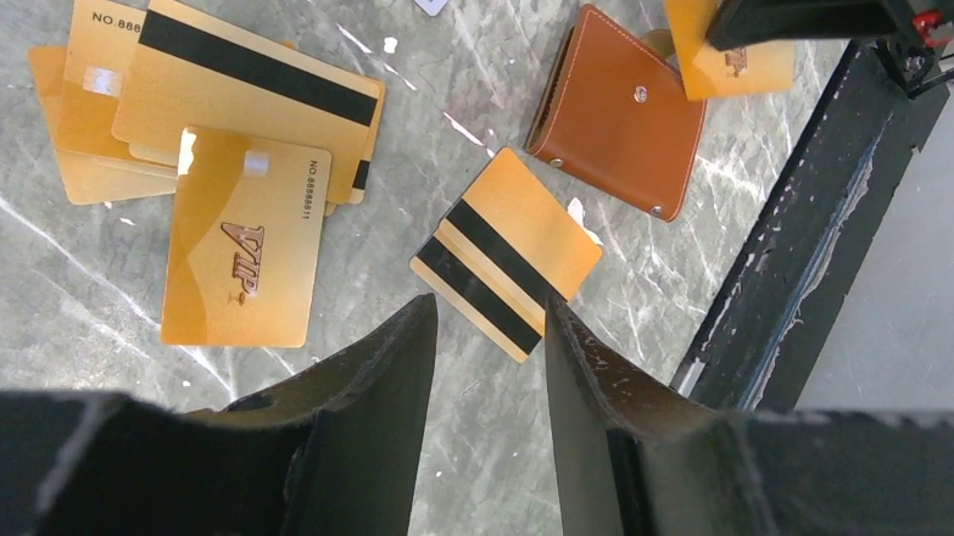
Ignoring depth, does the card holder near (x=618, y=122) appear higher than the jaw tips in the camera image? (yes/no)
Yes.
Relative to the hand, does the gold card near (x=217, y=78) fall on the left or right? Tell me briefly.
From what I can see, left.
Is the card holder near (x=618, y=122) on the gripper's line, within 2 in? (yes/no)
No
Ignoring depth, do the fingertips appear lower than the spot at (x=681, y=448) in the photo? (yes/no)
No.
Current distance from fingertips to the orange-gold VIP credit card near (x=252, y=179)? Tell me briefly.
Around 4.8 in to the orange-gold VIP credit card near (x=252, y=179).
